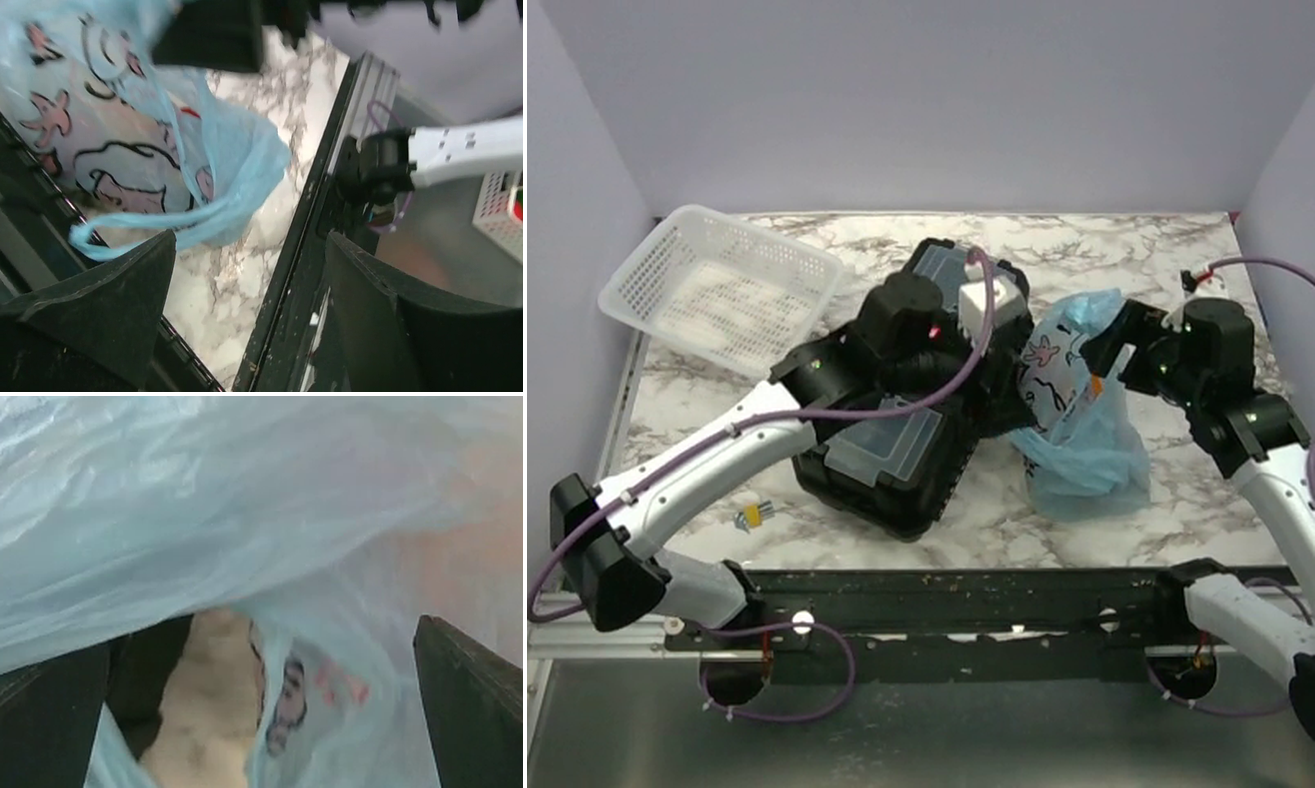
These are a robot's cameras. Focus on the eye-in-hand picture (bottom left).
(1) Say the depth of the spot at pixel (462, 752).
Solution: Depth: 4.6 in.
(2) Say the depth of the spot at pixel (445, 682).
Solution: Depth: 5.1 in.
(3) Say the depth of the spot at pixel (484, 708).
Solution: Depth: 4.1 in.
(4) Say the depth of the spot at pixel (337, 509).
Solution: Depth: 7.1 in.
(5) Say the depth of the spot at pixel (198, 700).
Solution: Depth: 16.5 in.
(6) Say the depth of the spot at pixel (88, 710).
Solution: Depth: 5.6 in.
